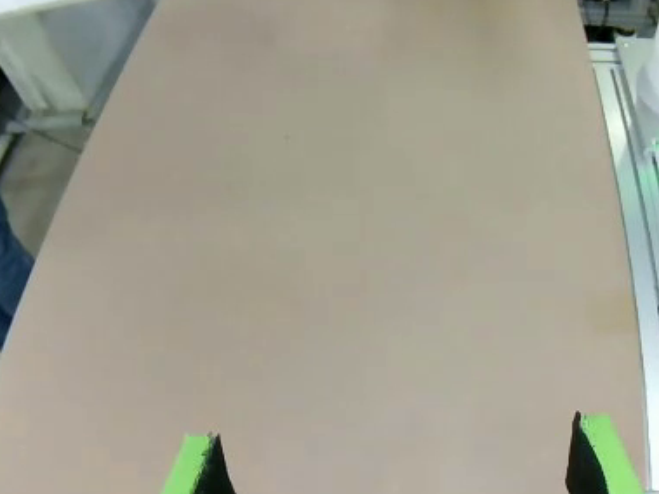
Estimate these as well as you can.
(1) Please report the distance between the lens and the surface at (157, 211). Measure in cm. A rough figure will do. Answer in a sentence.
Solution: That's 65 centimeters.
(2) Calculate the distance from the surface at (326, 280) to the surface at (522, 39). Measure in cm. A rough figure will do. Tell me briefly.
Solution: Straight line: 40 centimeters.
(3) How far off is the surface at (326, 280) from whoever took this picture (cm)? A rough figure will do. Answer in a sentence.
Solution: I'd say 57 centimeters.
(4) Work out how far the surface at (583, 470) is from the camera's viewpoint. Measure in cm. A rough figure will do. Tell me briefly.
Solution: 12 centimeters.
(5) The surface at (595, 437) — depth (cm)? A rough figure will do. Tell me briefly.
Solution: Roughly 11 centimeters from the viewpoint.
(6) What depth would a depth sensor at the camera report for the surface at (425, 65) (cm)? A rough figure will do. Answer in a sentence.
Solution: It's about 72 centimeters away.
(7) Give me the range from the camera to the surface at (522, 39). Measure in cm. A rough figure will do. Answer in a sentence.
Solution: The depth is 72 centimeters.
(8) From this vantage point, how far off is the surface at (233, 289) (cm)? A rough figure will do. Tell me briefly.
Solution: 58 centimeters or so.
